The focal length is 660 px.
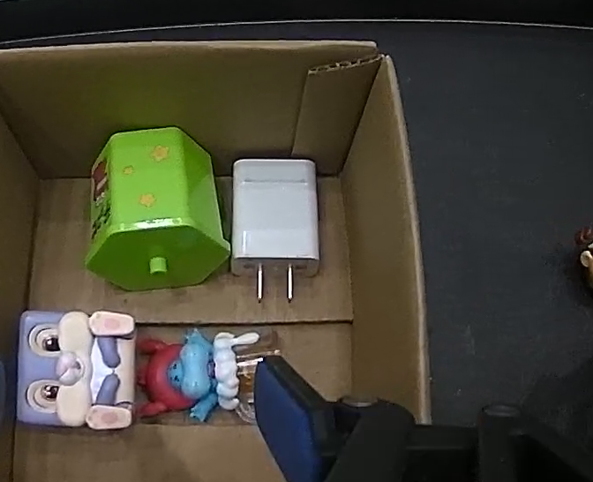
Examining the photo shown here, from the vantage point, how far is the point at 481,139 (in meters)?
0.33

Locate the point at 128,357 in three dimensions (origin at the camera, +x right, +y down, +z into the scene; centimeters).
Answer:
(-6.1, 4.4, 23.4)

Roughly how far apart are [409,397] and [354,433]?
0.328 ft

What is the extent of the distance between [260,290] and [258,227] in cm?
2.6

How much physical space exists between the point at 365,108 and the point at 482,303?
111 millimetres

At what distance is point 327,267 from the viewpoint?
28.6cm

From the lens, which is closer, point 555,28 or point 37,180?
point 37,180

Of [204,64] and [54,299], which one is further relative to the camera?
[54,299]

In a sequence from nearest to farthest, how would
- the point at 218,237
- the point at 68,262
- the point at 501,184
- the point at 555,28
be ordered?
the point at 218,237 < the point at 68,262 < the point at 501,184 < the point at 555,28

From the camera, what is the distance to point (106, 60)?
218 mm

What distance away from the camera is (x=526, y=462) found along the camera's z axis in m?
0.09

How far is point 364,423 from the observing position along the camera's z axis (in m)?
0.10

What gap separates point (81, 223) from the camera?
284 millimetres

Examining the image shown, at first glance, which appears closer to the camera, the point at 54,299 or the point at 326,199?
the point at 54,299

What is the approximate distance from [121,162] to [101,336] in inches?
2.66

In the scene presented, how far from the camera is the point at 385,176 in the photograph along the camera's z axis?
228 millimetres

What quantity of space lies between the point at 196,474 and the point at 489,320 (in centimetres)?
14.7

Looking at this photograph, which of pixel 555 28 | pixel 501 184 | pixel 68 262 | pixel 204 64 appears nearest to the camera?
pixel 204 64

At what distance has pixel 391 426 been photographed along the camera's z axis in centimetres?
9.9

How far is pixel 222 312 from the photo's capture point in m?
0.27

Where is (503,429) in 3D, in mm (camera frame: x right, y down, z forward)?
(33, 28, 95)

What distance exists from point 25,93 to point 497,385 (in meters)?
0.24

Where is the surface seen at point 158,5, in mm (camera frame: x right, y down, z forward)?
(-68, -121, 318)
